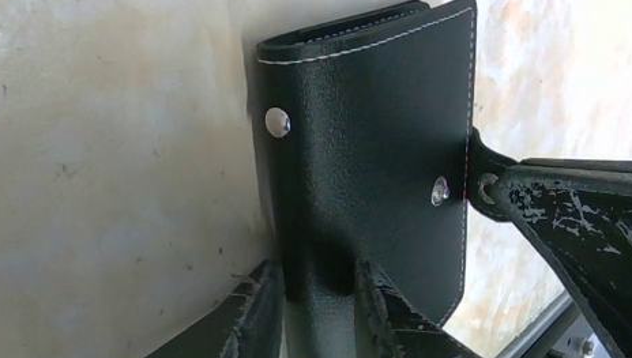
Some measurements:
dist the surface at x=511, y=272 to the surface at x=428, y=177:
16 cm
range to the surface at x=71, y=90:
10 cm
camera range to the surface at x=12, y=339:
10 cm
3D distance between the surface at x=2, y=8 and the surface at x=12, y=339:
6 cm
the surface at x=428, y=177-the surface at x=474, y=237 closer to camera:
The surface at x=428, y=177
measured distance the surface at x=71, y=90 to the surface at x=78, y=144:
1 cm
